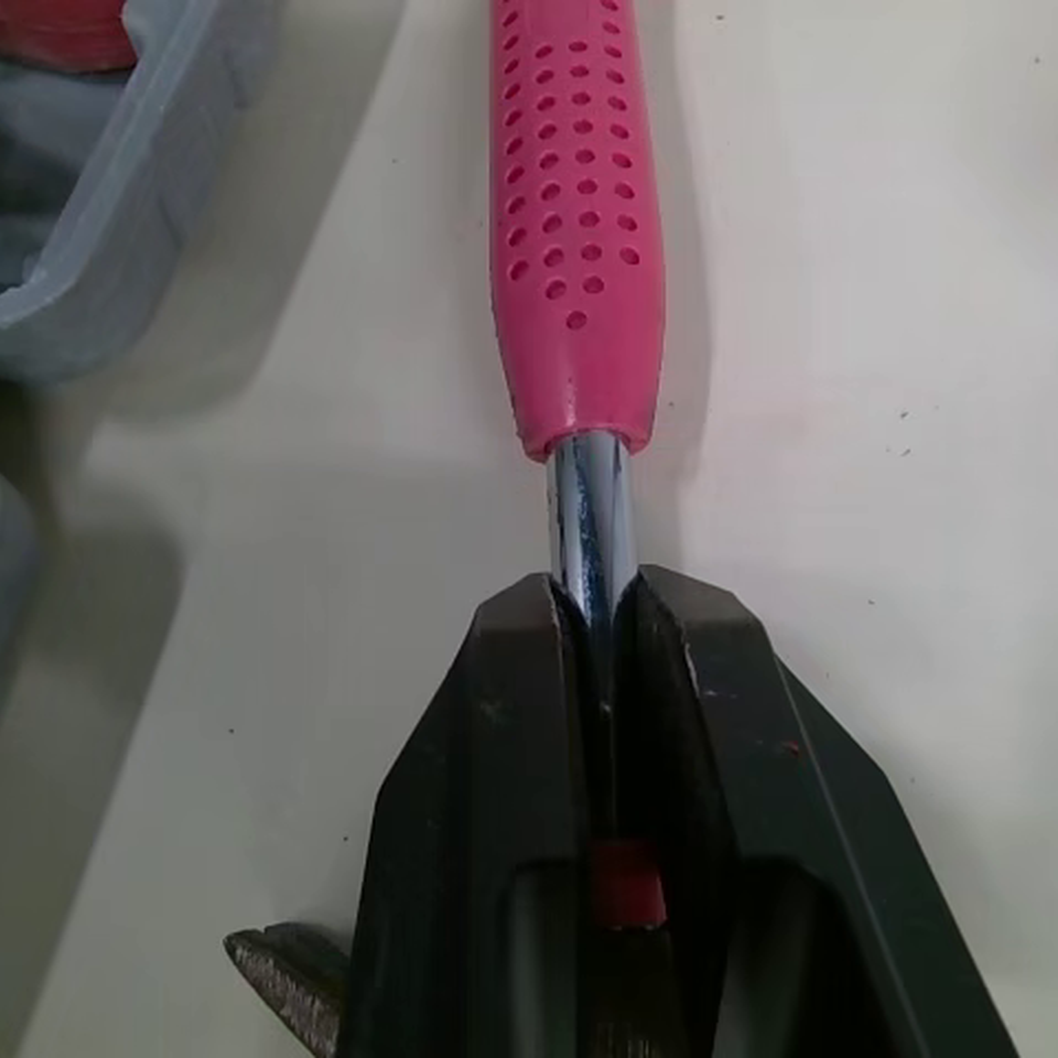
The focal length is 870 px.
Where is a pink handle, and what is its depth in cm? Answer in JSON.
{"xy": [576, 241], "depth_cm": 10.1}
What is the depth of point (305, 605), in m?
0.11
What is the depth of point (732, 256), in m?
0.12
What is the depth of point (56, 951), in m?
0.10
